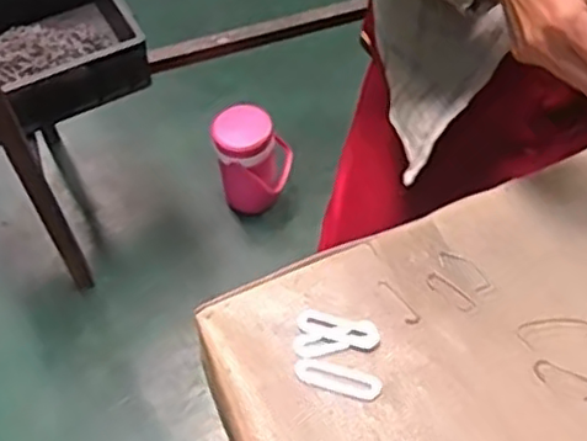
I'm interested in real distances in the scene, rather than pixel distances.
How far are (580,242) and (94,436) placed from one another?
1.03 meters

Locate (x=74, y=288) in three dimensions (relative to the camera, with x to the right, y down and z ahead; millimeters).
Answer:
(-417, 126, 1544)

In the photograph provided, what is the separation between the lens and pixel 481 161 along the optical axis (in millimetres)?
711

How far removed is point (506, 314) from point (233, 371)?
0.617 feet

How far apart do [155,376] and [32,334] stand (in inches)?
11.42

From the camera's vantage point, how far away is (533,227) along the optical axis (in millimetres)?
571

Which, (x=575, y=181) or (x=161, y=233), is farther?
(x=161, y=233)

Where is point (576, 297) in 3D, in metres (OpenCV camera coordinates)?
(0.199, 0.054, 0.537)

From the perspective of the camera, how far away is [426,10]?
0.67 meters

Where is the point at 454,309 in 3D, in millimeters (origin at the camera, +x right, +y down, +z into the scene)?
(112, 61, 538)

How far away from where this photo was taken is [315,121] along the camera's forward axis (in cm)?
173.7

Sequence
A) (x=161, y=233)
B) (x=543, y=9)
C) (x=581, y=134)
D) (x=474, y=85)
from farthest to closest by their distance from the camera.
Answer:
(x=161, y=233) > (x=581, y=134) > (x=474, y=85) > (x=543, y=9)

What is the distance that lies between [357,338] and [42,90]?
0.83 m

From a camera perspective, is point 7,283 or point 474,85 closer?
point 474,85

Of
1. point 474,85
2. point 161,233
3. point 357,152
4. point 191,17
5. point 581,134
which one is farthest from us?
point 191,17

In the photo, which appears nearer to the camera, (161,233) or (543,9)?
(543,9)

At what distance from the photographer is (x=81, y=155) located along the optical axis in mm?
1708

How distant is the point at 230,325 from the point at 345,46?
126.9 cm

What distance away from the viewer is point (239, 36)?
136.7cm

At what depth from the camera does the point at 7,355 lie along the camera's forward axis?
59.92 inches

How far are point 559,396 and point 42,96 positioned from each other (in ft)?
3.08

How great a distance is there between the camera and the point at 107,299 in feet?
4.96

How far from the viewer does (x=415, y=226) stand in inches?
22.83
